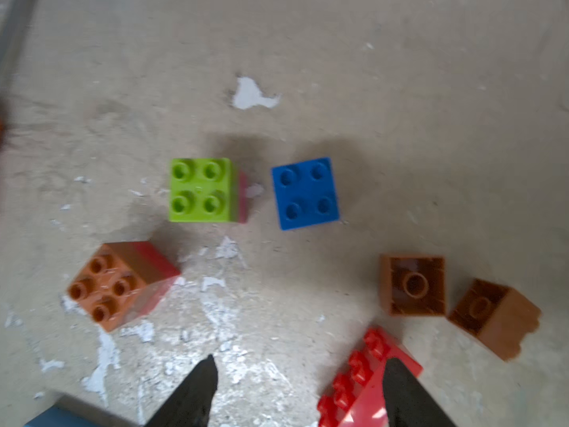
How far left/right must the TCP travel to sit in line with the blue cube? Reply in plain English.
My estimate is 0.3 cm to the right.
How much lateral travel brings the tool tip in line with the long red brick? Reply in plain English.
That's 3.0 cm to the right.
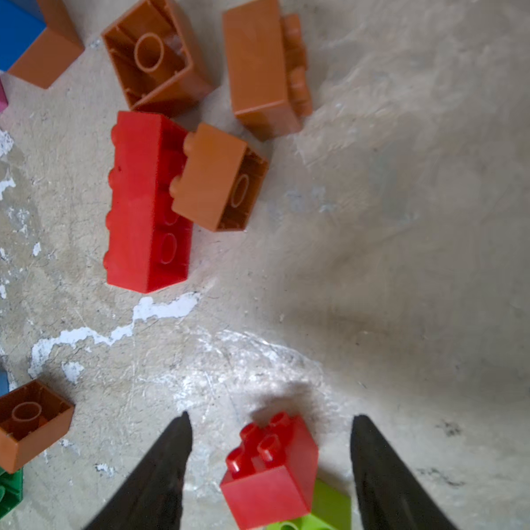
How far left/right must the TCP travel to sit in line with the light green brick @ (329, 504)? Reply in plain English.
My estimate is 2.7 cm to the right.
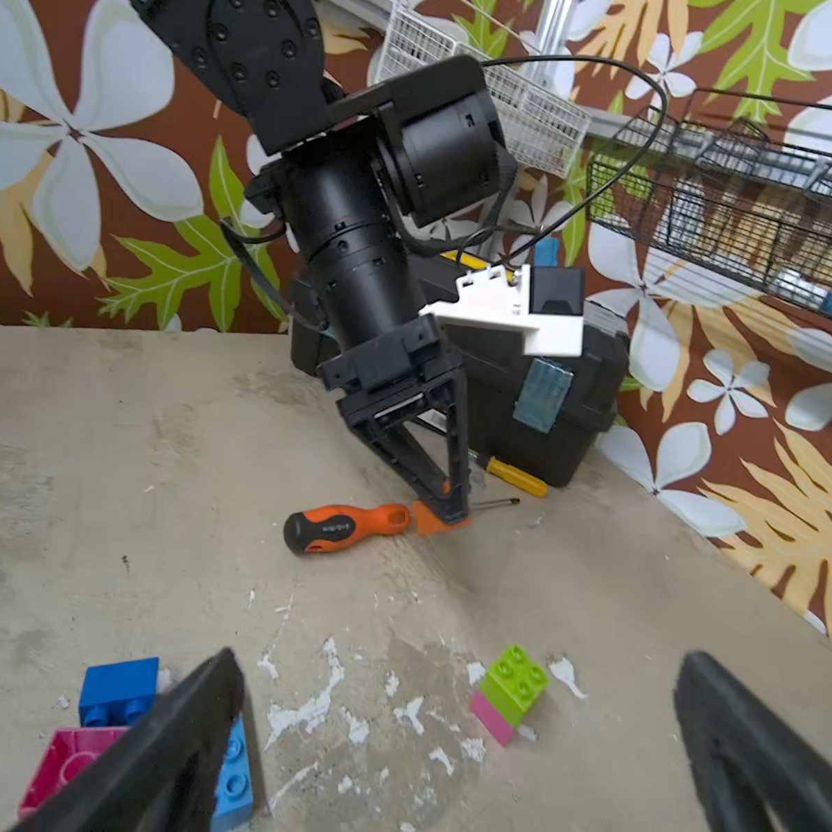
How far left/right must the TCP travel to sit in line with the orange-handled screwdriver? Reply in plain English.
My estimate is 9.0 cm to the left.
